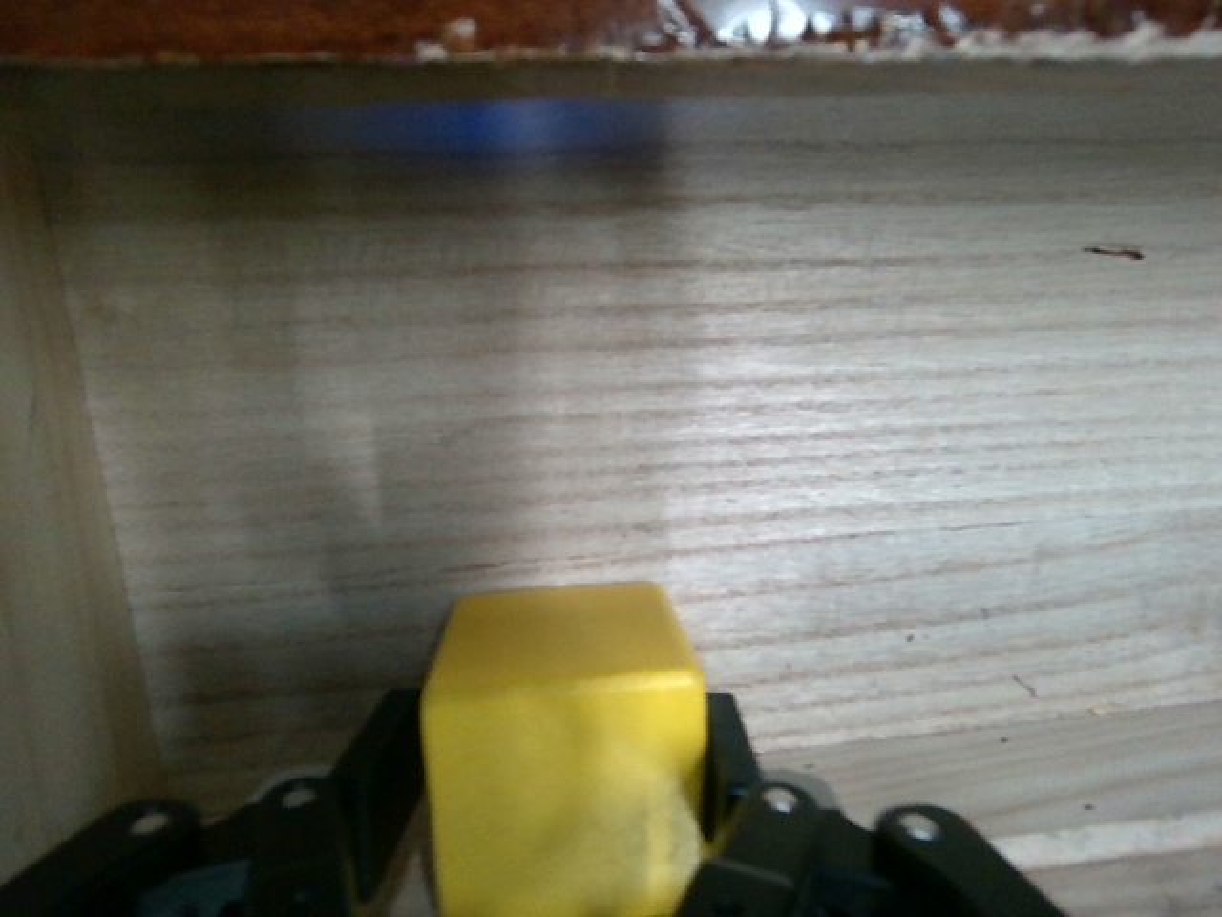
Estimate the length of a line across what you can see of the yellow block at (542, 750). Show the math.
Physical size ~ 4.9 cm
Edges: (424, 750), (703, 750)
Size in pixels = 703 - 424 = 279 px
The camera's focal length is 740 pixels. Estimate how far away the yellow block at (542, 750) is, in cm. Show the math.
Distance from the camera = focal length * physical size / size in pixels = 740 * 4.9 / 279 = 13.0 cm
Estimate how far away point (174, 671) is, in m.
0.160
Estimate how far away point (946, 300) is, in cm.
16.9
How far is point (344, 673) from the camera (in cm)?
16.5
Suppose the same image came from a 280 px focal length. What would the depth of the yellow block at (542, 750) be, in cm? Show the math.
Distance from the camera = focal length * physical size / size in pixels = 280 * 4.9 / 279 = 4.9 cm
